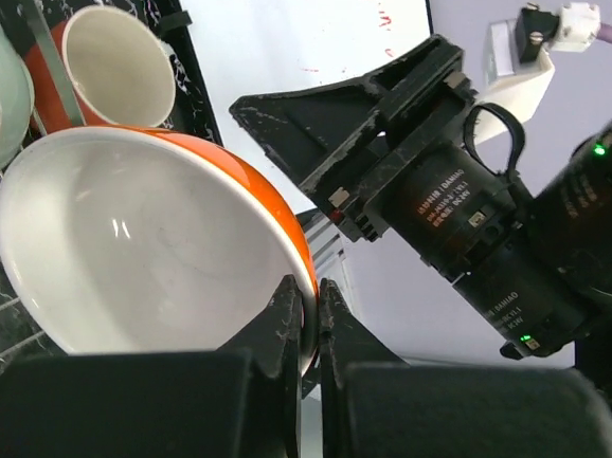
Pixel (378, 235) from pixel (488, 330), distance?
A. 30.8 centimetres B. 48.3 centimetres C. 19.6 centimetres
B
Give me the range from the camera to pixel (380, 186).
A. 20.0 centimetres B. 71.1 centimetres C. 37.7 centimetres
A
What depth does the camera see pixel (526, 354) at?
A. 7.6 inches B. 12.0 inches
A
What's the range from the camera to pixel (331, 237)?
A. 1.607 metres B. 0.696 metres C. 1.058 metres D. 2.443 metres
B
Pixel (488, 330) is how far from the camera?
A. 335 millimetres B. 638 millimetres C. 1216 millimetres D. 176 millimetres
B
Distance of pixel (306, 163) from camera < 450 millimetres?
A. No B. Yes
B
